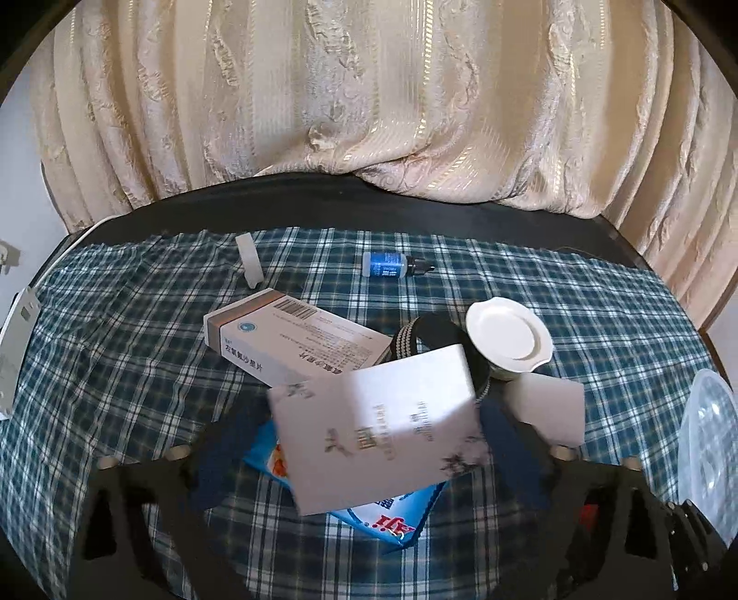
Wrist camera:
how far is it the striped black strap at [414, 342] to the cream curtain at [370, 115]
Measure in centimeters. Round it.
32
need distance the spot at [354, 482] to the blue dropper bottle at [391, 266]
Measure in centimeters. Round it.
17
Is it the case that the tilted white printed box at [377, 429] is closer to the camera than the white-lidded jar at [506, 333]? (yes/no)
yes
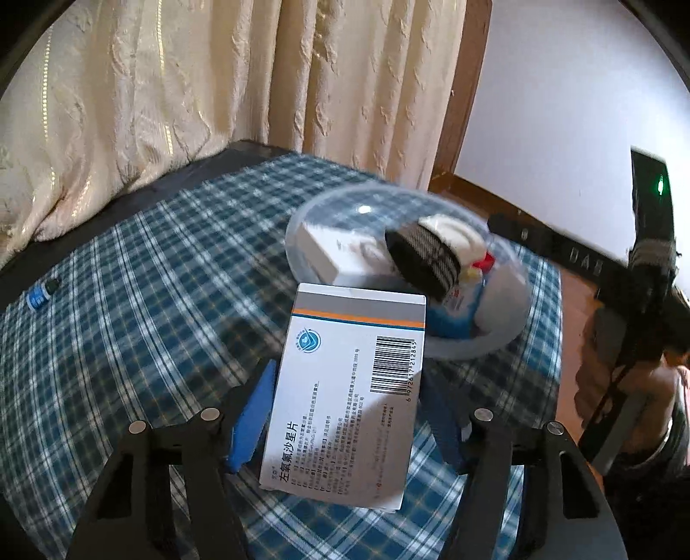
how far is it the white medicine box at [345, 401] to the spot at [493, 422]
Measure in centimeters. Round it.
5
need distance the spot at [301, 86] to the spot at [144, 173]
Measure in centimeters. Round it.
37
Is it the case that the spot at [320, 329] is closer to the camera than the spot at [323, 451]? (yes/no)
no
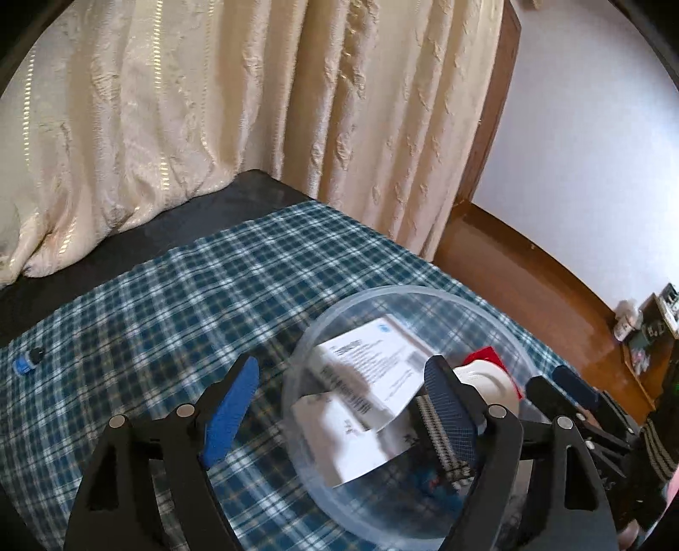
how far is it the spot at [379, 350] to the plaid cloth at [170, 297]
Measure in centimeters. Round it.
21
need distance the spot at [368, 325] to the spot at [264, 452]
Measure in centimeters. Round it.
12
Is it the case that the spot at [264, 452] is closer to the camera than the plaid cloth at [170, 297]? (yes/no)
yes
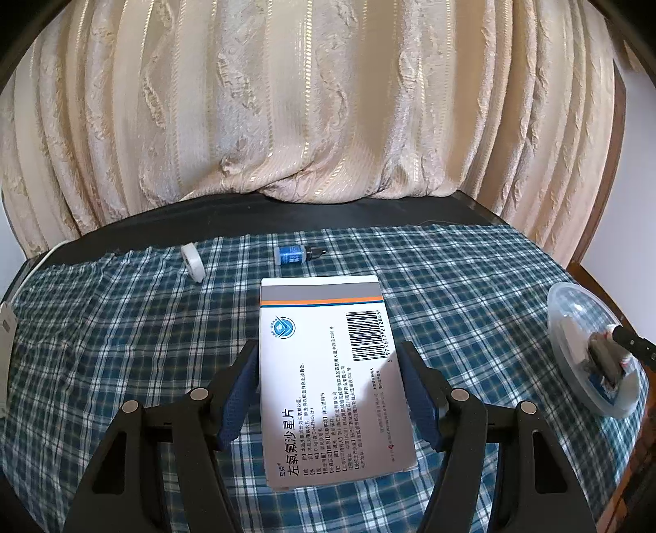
how far is it the white medicine box at [328, 369] to the spot at [312, 67]
Measure in centimeters. Round it.
43
need distance the spot at [358, 170] to the spot at [406, 379]
Measure in centimeters. Round it.
38
Is it the case that the spot at [312, 67] is closer to the camera than the white medicine box at [328, 369]? (yes/no)
no
